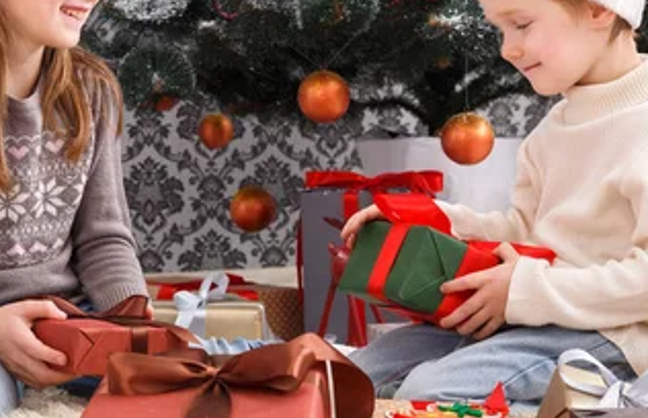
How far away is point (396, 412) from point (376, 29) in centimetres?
119

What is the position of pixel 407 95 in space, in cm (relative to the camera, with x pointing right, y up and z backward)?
(22, 30, -363)

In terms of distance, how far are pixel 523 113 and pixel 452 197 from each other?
1.28 m

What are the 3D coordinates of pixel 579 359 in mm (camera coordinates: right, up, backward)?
(296, -175, -1641)

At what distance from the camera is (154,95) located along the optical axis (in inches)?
112

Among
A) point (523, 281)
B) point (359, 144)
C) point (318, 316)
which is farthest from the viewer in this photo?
point (359, 144)

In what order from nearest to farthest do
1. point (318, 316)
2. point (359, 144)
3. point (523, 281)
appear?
point (523, 281)
point (318, 316)
point (359, 144)

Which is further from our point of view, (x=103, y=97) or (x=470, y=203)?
(x=470, y=203)

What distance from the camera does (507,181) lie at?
2.92 meters

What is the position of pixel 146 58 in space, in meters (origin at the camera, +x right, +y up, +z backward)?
(-0.35, 0.30, -2.72)

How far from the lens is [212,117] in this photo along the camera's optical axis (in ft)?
10.00

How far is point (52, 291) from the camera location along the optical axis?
2015 mm

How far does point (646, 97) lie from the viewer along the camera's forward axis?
1.88 metres

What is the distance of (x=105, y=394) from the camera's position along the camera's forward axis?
1447 millimetres

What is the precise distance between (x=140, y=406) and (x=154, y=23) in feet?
5.01

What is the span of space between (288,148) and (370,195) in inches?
50.8

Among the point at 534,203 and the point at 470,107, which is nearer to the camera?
the point at 534,203

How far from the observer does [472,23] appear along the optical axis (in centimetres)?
248

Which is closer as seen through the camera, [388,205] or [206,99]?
[388,205]

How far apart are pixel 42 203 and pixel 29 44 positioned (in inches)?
9.3

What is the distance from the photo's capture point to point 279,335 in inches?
105

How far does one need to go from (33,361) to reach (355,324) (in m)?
0.82

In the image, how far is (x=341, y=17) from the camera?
2460 mm
